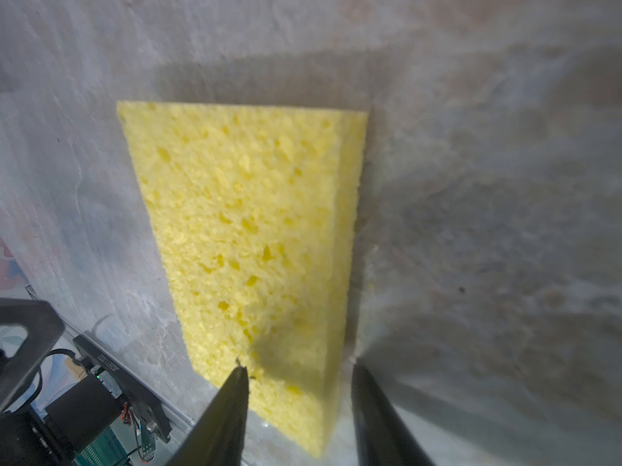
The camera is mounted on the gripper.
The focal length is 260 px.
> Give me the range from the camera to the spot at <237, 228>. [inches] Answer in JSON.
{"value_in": 3.0}
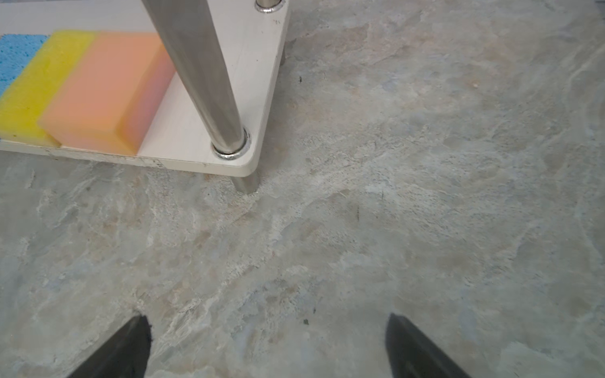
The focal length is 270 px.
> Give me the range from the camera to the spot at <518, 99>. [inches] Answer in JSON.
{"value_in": 11.4}
